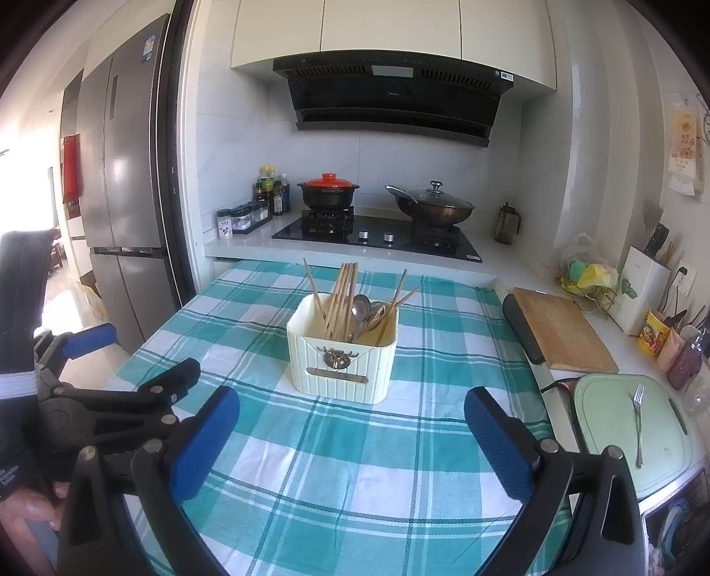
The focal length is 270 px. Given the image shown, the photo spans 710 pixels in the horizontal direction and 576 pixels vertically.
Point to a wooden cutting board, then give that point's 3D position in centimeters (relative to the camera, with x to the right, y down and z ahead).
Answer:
[562, 330], at (48.6, 5.4, 48.9)

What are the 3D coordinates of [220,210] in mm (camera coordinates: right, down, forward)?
(-492, -363, 901)

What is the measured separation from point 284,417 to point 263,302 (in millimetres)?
358

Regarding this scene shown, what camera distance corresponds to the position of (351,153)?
118.2 centimetres

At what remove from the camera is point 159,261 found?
3.010 feet

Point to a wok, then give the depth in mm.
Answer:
(433, 206), 864 mm

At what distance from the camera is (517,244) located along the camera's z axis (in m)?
1.037

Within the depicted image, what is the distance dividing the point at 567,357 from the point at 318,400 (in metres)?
0.487

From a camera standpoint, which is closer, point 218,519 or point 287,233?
point 218,519

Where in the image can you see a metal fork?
[638, 425]

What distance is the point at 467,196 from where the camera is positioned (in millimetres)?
1172

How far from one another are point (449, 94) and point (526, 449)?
1212 mm

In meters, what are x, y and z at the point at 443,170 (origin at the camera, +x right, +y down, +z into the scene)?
(0.441, -0.654, 1.138)

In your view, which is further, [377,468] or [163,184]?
[163,184]

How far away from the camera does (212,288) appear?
0.739 m

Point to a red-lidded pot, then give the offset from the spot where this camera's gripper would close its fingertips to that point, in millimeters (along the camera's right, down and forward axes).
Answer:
[329, 190], offset (-84, -477, 839)

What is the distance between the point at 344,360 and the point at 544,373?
0.388 meters

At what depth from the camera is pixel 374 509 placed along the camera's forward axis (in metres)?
0.277

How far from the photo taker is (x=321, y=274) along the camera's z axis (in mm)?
830

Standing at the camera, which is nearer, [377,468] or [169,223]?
[377,468]

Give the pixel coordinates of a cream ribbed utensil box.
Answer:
(342,361)

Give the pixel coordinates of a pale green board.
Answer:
[621, 443]

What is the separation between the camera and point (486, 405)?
3.98 inches
